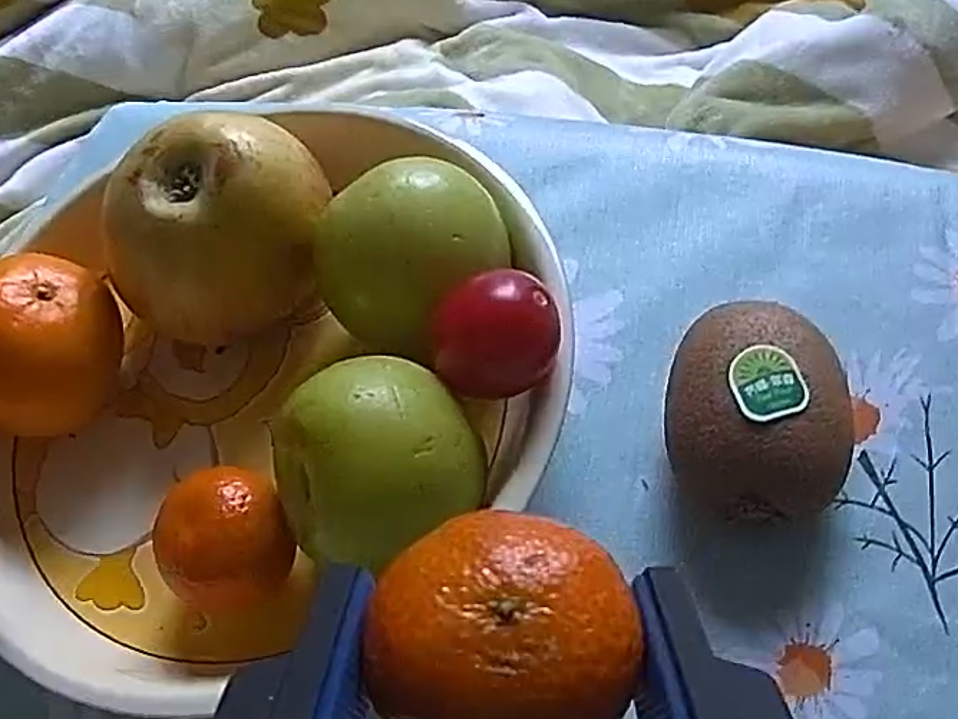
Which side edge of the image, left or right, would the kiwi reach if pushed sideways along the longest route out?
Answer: Left
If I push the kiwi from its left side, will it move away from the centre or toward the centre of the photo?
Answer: Away from the centre
